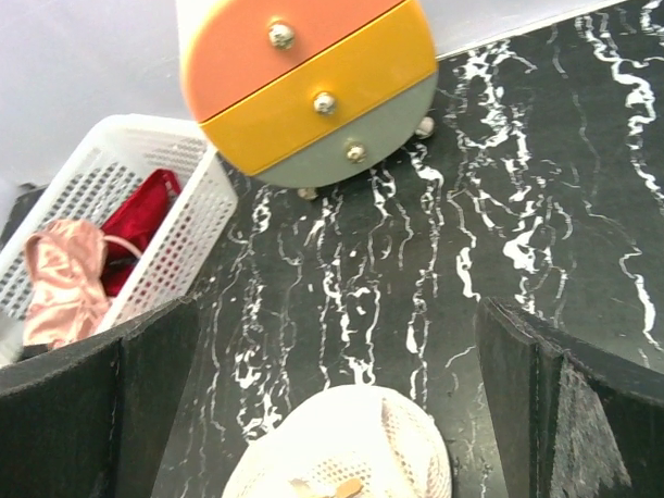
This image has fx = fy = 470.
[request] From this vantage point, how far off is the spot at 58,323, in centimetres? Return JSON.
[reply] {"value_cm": 57.0}
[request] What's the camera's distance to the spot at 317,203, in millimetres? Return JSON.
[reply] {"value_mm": 568}
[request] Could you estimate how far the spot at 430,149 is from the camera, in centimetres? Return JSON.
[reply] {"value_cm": 53.0}
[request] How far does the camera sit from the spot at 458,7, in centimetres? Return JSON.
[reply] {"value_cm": 55.3}
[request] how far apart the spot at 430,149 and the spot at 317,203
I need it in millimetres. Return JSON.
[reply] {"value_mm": 147}
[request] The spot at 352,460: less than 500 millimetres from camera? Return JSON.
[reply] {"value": true}
